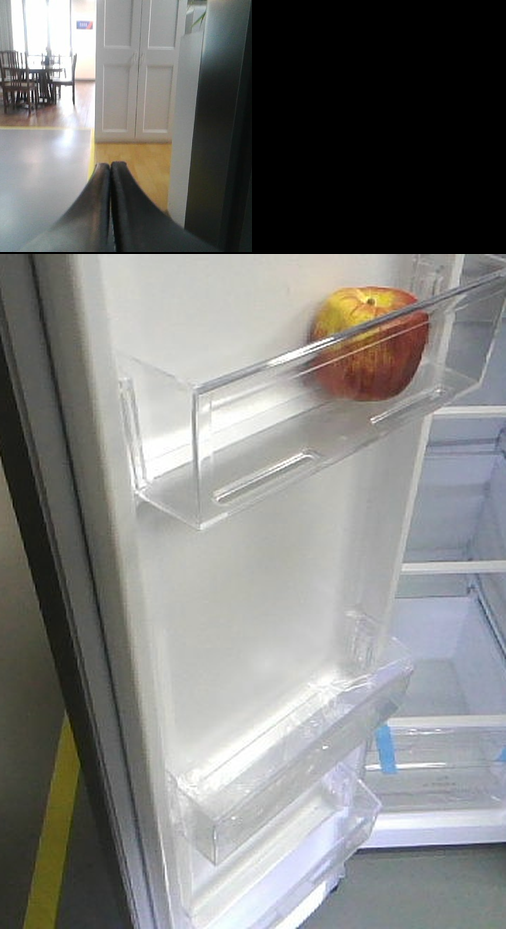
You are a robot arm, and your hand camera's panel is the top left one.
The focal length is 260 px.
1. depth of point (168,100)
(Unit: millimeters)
2653 mm
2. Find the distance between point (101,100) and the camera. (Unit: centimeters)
257.3 cm
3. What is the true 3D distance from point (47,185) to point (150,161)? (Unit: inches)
35.0 in
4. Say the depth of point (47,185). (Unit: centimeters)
196.5 cm
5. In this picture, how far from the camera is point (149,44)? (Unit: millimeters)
2467 mm
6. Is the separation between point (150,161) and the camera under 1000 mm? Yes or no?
No
